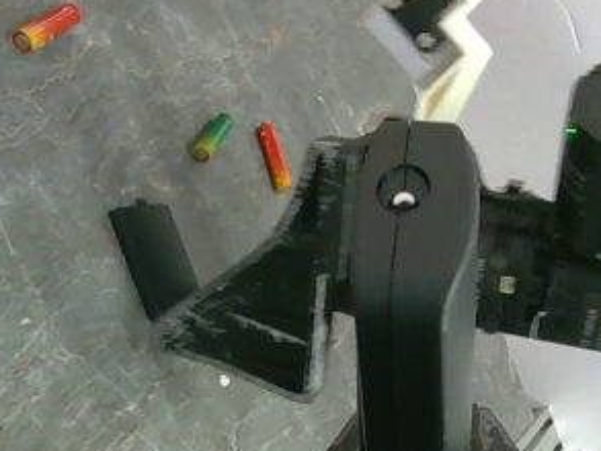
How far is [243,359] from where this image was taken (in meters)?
0.327

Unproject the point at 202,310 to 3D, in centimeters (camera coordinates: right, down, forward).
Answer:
(-3.9, 3.5, 33.1)

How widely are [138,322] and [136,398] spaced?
1.42 inches

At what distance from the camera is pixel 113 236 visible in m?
0.380

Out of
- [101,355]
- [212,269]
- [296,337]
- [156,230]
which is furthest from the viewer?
[212,269]

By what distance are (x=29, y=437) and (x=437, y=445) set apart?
24.5cm

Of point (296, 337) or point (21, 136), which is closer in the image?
point (296, 337)

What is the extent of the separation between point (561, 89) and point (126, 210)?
554 mm

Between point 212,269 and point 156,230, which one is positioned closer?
point 156,230

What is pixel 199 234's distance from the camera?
43.5 centimetres

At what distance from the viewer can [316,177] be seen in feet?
0.953

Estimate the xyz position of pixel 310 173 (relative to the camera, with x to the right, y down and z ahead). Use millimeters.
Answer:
(4, -18, 290)

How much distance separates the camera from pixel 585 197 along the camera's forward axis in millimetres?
263

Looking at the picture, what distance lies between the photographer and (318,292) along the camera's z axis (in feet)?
0.984

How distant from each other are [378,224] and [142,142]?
0.352 metres

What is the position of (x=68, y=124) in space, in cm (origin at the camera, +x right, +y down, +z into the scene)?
(-10.1, -4.4, 38.6)

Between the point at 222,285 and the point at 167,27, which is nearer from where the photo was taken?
the point at 222,285

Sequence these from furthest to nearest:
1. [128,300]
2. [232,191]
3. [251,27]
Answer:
[251,27], [232,191], [128,300]

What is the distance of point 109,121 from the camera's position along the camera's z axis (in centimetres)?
41.0

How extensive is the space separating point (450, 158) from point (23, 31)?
1.043 ft

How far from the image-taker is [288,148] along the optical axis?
1.810 ft

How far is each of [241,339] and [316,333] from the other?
37 mm

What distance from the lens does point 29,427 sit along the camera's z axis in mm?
302
